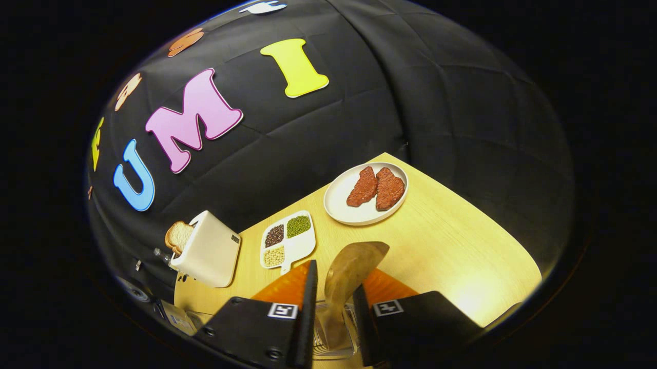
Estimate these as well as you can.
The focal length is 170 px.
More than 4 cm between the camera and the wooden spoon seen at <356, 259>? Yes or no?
yes
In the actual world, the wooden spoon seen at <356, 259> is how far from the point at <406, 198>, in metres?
0.28 m
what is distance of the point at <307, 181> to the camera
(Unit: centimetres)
63 cm
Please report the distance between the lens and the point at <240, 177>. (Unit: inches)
21 in
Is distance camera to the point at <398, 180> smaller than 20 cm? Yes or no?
no
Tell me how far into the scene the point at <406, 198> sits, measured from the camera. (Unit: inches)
13 in
